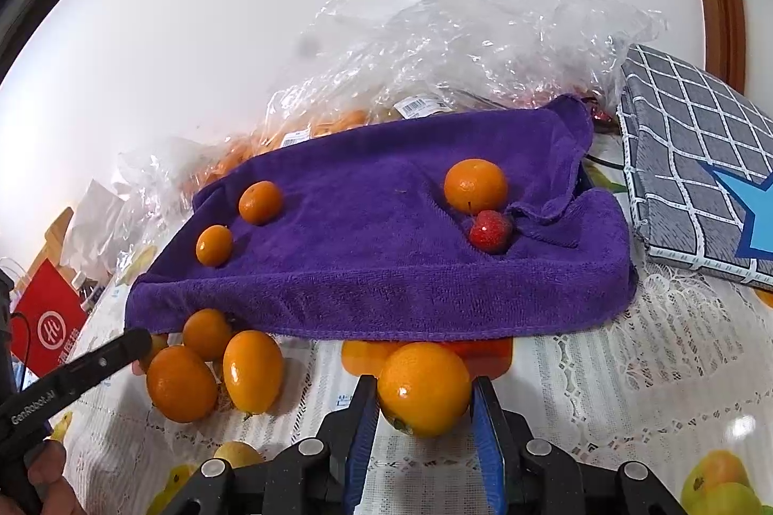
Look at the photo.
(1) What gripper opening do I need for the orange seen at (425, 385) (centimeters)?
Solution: About 3.2 cm
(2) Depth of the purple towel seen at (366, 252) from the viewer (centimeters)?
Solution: About 20.1 cm
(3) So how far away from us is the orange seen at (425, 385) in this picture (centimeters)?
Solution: About 10.6 cm
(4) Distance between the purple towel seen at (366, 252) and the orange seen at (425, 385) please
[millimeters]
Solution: About 117 mm
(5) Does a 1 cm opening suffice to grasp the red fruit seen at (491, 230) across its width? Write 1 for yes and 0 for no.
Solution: 0
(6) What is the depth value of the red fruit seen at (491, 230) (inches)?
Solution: About 6.5 in
